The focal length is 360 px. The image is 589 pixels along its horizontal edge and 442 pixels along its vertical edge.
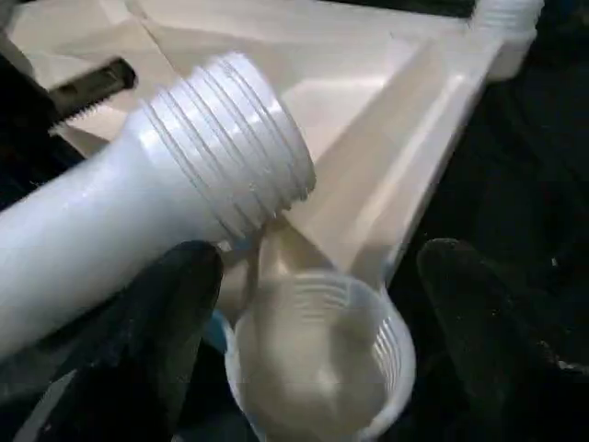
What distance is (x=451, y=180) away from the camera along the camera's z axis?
22.6cm
